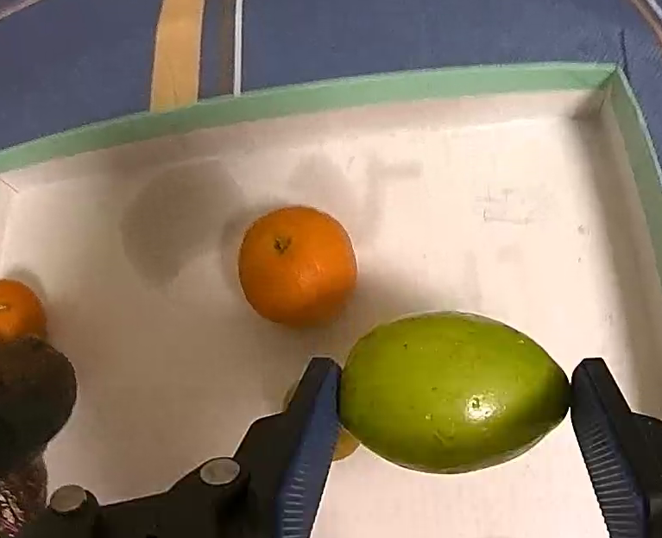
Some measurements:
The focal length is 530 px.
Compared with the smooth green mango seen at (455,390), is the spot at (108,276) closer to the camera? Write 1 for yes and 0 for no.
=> 0
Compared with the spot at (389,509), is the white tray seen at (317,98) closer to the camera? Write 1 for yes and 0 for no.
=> 0
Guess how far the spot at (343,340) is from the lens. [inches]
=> 7.1 in
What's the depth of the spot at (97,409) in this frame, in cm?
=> 19.3 cm
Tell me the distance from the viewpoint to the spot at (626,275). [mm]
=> 162 mm
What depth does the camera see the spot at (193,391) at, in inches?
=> 7.3 in
